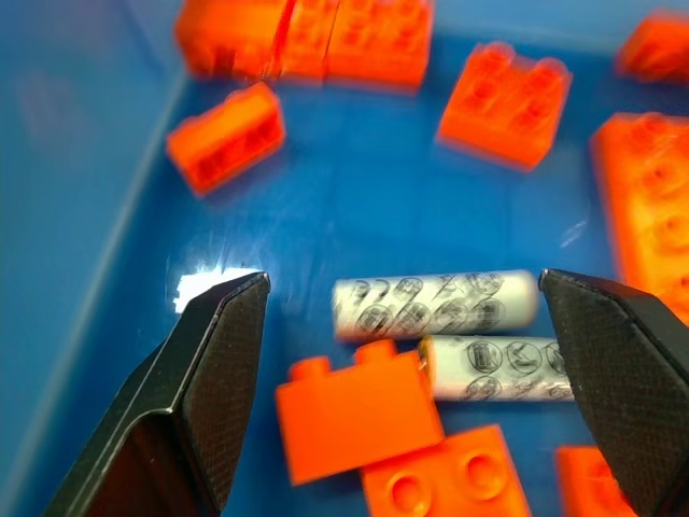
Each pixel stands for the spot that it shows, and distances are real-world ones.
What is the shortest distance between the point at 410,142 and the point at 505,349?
0.069m

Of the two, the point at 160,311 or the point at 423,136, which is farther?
the point at 423,136

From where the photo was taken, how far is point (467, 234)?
0.400 feet

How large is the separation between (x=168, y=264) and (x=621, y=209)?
12.7 centimetres

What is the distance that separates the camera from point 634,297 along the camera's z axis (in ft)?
0.243

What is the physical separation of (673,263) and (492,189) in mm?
50

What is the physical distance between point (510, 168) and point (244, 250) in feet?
0.276

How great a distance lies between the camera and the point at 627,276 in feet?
0.381

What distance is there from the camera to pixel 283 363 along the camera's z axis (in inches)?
4.16

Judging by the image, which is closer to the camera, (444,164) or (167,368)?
(167,368)

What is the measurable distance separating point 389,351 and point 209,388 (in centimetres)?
4.5

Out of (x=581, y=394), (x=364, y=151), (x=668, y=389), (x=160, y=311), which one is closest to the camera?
(x=668, y=389)

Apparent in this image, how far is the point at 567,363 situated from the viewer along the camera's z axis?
89 millimetres

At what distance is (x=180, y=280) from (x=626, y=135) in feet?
0.443

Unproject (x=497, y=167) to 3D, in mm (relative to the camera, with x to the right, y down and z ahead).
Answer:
(49, -28, 131)

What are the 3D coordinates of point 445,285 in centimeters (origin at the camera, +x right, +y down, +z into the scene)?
(2.6, 0.7, 10.6)

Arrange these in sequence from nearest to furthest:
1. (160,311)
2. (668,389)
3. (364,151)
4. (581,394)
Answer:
(668,389) < (581,394) < (160,311) < (364,151)

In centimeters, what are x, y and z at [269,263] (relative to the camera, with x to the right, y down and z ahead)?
(-1.9, 0.1, 11.6)

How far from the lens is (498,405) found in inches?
4.05

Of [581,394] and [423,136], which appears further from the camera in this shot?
[423,136]

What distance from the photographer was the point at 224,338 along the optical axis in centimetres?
7.2

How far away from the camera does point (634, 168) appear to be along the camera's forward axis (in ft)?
0.397

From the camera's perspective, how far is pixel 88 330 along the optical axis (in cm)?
10.3
